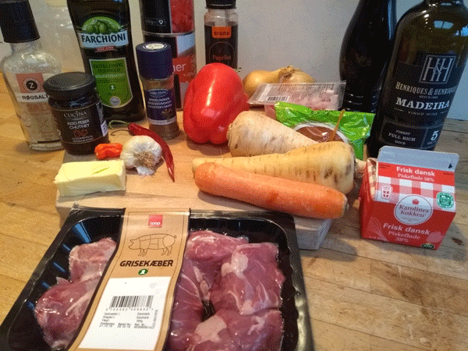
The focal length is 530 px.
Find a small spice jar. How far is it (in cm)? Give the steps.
Pixel: (158, 87)
Opposite edges: (151, 43), (166, 138)
Size in the image = sqrt((166 - 151)**2 + (138 - 43)**2) = 96 px
Real size ~ 11.4 cm
Distance from the camera = focal length * real size / size in the image = 530 * 11.4 / 96 = 62.9 cm
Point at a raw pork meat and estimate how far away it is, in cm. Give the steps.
Pixel: (249, 280)
Opposite edges: (218, 310), (277, 248)
Size in the image = sqrt((277 - 218)**2 + (310 - 248)**2) = 86 px
Real size ~ 7.5 cm
Distance from the camera = focal length * real size / size in the image = 530 * 7.5 / 86 = 46.2 cm
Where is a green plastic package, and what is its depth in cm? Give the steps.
Pixel: (327, 122)
Opposite edges: (275, 111), (369, 133)
Size in the image = sqrt((369 - 275)**2 + (133 - 111)**2) = 97 px
Real size ~ 11.2 cm
Distance from the camera = focal length * real size / size in the image = 530 * 11.2 / 97 = 61.2 cm
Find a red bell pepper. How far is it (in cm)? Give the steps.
Pixel: (213, 103)
Opposite edges: (198, 143), (226, 65)
Size in the image = sqrt((226 - 198)**2 + (143 - 65)**2) = 83 px
Real size ~ 10.0 cm
Distance from the camera = focal length * real size / size in the image = 530 * 10.0 / 83 = 63.9 cm
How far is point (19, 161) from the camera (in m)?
0.638
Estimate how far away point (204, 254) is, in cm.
49.1
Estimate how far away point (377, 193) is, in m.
0.496
